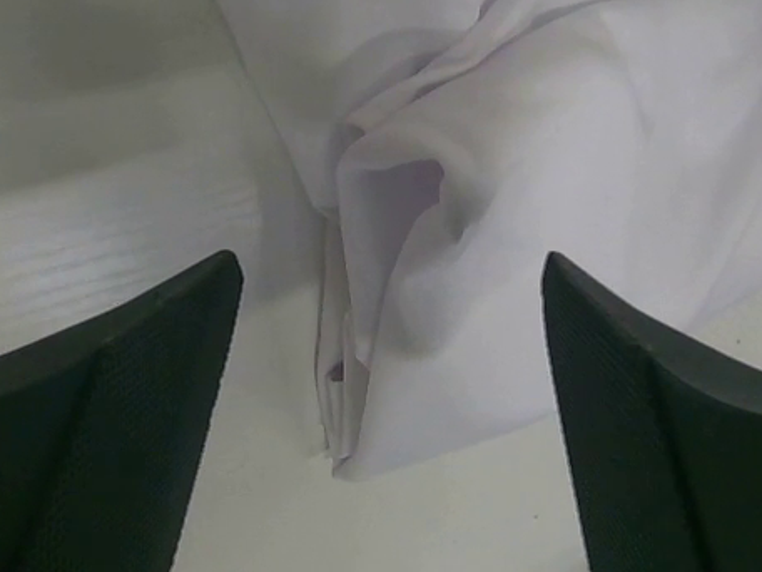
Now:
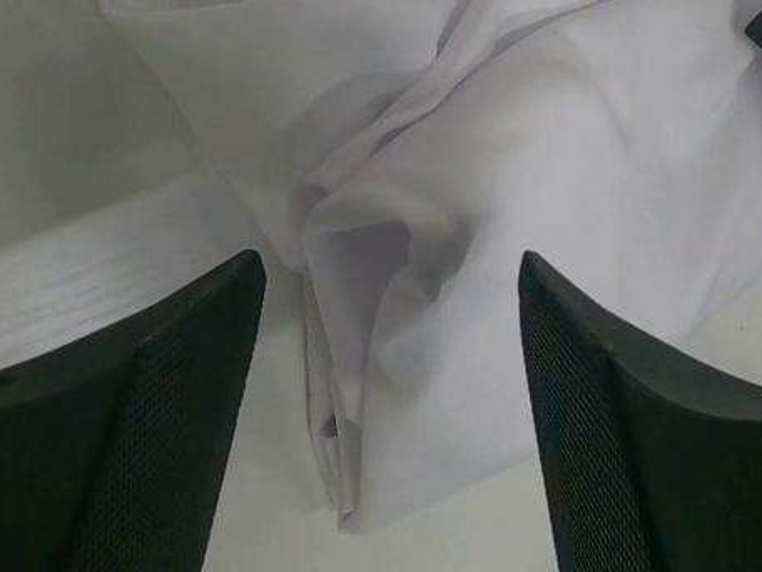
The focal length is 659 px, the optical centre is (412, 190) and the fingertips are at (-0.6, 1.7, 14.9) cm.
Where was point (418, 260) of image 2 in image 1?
[447, 201]
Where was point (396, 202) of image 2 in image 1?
[431, 143]
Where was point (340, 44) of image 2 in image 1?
out of view
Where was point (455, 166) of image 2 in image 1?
[487, 121]
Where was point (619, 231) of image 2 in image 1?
[631, 214]
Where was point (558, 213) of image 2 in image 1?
[577, 183]
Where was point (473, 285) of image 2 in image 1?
[496, 238]
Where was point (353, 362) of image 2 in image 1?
[369, 301]
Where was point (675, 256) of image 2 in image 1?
[681, 250]
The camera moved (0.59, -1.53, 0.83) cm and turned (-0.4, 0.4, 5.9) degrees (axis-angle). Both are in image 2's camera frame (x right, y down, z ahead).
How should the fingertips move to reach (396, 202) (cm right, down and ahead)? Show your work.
Same point in image 1: (431, 143)
Lens distortion: small
Corrected for the turn = (431, 143) rotated by (0.4, -0.4, -5.9) degrees = (421, 137)
Parallax in y = 137 - 202 = -65 px
Pixels from centre = 137 - 190 = -53 px
Depth = (focal length × move down - pixels from centre × move ahead) / parallax = (659 × (-1.53) - (-53) × 0.83) / (-65) = (-1008.27 - (-43.99)) / (-65) = -964.28 / (-65) = 14.8 cm
Right of the camera = (x - centre x) × depth / focal length = (396 - 412) × 14.8 / 659 = -0.4 cm
Down from the camera = (y - centre y) × depth / focal length = (202 - 190) × 14.8 / 659 = 0.3 cm
From the fingertips = (right, down, depth) - fingertips = (-0.4, 0.3, 14.8) - (-0.6, 1.7, 14.9) = (0.2, -1.4, -0.1) cm
Between the fingers? maybe
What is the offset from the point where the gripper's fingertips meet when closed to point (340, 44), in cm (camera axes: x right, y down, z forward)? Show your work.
Same point in image 1: out of view, so can't triangulate
Estimated depth ≈ 17.4 cm
Right of the camera = (x - centre x) × depth / focal length = (340 - 412) × 17.4 / 659 = -1.9 cm
Down from the camera = (y - centre y) × depth / focal length = (44 - 190) × 17.4 / 659 = -3.9 cm
From the fingertips = (right, down, depth) - fingertips = (-1.9, -3.9, 17.4) - (-0.6, 1.7, 14.9) = (-1.3, -5.6, 2.5) cm
Between the fingers? no
